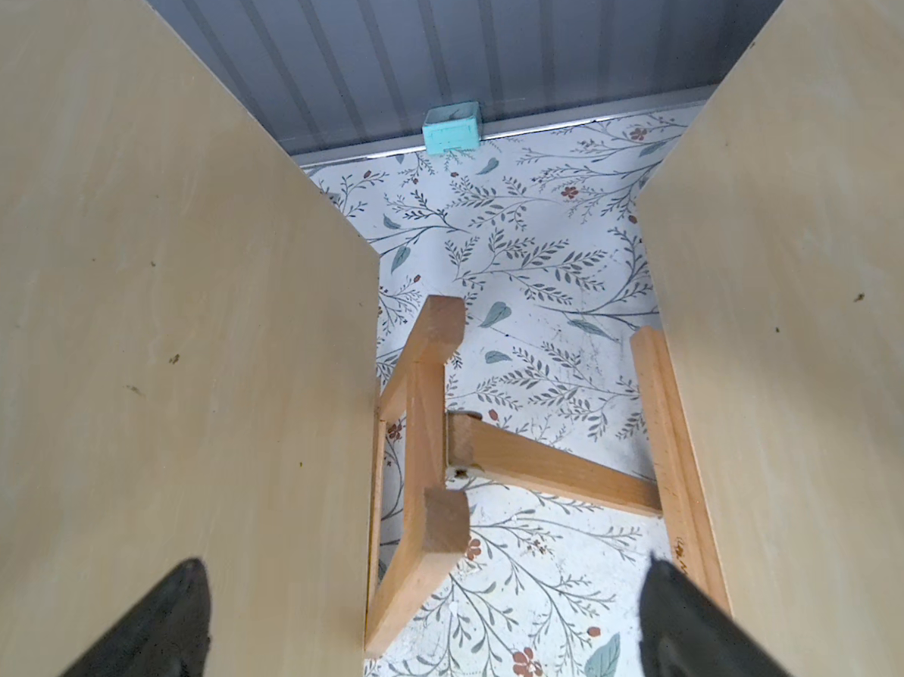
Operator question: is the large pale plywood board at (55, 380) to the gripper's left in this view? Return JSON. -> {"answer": true}
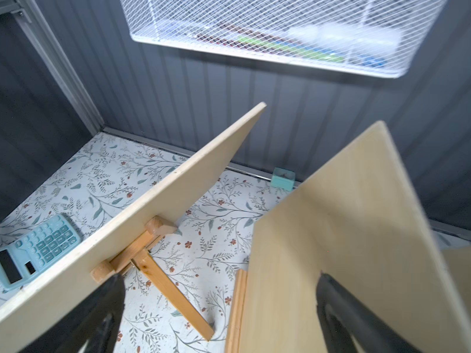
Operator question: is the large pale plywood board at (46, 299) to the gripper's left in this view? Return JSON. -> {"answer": true}
